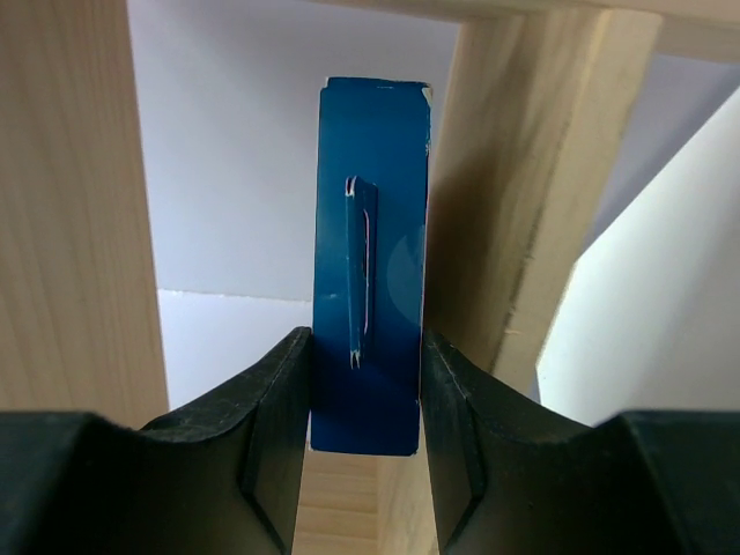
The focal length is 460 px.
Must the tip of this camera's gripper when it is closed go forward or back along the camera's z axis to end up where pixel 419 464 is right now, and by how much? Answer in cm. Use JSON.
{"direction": "forward", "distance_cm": 9.1}

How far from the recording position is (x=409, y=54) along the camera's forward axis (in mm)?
337

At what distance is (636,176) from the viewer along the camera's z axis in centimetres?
41.1

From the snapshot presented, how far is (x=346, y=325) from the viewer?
0.138 meters

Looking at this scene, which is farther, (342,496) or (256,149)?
(256,149)

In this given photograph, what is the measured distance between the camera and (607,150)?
11.5 centimetres

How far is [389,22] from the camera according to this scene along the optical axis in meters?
0.315

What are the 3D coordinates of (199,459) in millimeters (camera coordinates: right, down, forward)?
(-19, 21, 52)

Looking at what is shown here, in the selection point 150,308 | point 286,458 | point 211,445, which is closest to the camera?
point 211,445

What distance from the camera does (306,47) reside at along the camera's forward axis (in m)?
0.336

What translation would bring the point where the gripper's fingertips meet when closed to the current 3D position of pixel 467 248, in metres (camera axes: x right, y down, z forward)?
(0.045, -0.030, 0.042)

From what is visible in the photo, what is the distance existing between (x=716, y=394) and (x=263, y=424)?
0.351 meters

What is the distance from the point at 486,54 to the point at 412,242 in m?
0.121

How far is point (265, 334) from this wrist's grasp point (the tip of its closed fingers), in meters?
0.495

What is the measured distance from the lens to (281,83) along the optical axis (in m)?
0.363

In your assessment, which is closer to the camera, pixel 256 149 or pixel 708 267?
pixel 708 267

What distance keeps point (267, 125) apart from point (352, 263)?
0.309 meters

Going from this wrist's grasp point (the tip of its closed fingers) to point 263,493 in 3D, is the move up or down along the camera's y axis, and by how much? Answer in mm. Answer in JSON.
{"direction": "down", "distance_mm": 19}

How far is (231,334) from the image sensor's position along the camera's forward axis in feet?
2.023

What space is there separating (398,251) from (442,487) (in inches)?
2.64

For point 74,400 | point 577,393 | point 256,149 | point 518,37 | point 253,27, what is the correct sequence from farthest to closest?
point 577,393
point 256,149
point 253,27
point 74,400
point 518,37

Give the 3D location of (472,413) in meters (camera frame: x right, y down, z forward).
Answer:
(0.018, 0.024, 0.079)

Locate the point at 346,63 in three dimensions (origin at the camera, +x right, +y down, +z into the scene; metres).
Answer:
(-0.016, -0.162, 0.345)

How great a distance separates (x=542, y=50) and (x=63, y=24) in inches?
8.56

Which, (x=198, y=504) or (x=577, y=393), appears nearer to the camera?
(x=198, y=504)

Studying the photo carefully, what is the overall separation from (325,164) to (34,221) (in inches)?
6.21

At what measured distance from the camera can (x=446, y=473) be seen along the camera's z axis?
0.084m
